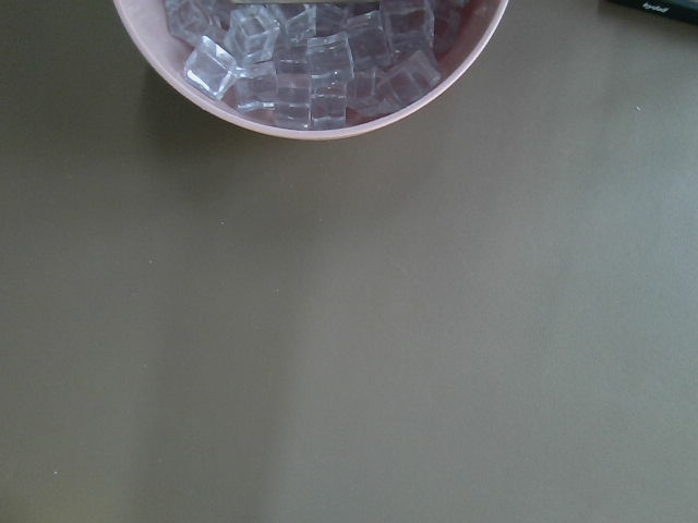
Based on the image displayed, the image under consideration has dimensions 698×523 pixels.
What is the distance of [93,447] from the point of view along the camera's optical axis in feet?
1.084

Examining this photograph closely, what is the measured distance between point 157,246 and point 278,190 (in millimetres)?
87

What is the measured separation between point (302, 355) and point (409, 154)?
0.487 ft

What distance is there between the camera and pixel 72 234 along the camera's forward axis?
1.079 ft

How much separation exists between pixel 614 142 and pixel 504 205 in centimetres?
8.2

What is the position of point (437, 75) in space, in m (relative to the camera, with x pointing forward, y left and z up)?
(0.258, -0.045, 0.094)

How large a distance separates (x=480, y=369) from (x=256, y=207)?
0.180m

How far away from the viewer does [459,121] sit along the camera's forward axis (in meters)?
0.326

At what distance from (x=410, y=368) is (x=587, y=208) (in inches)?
6.08

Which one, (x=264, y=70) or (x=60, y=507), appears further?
(x=60, y=507)

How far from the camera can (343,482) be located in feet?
1.080

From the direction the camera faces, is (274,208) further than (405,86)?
Yes

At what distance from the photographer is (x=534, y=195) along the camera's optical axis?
1.071ft

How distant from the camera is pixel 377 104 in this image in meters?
0.269

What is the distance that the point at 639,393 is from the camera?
32.7cm

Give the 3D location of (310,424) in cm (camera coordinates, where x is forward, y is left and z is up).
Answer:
(32.9, 2.6, -10.7)

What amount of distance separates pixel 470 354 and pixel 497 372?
0.83 inches

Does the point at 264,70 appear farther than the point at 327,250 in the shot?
No

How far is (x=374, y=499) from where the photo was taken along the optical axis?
329 mm

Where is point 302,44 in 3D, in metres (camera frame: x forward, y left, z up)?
(0.274, 0.026, 0.117)

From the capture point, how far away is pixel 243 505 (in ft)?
1.082
